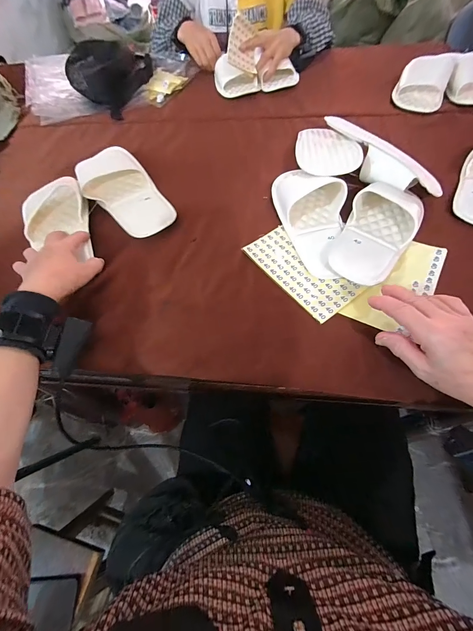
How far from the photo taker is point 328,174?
0.43 meters

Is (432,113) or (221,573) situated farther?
(432,113)

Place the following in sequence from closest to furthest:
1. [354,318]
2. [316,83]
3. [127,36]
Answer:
[354,318] < [316,83] < [127,36]

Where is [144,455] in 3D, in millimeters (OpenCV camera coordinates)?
(-344, 526, 1038)

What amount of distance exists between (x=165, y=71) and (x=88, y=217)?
0.53 metres

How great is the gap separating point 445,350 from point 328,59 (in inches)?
35.72

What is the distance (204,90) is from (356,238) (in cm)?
61.6

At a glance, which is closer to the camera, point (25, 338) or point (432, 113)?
point (25, 338)

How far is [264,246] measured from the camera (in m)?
0.43

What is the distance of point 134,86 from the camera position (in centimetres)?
69.5

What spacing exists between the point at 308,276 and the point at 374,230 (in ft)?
0.42

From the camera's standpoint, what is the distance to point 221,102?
0.67m

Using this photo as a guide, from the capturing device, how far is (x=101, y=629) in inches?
7.17

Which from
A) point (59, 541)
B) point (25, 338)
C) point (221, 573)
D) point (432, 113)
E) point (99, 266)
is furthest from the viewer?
point (432, 113)

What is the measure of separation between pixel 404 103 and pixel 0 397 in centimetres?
89.0

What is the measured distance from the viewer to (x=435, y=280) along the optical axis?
1.251 ft

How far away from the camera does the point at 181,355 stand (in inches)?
13.68

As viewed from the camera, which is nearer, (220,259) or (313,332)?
(313,332)

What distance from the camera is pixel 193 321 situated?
37.1 cm

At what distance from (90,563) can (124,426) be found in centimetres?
55.5

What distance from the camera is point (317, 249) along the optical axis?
16.31 inches

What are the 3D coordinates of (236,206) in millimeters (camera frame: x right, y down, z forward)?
(0, -187, 476)

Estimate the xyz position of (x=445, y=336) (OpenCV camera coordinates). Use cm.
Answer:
(18.7, 1.9, 24.7)
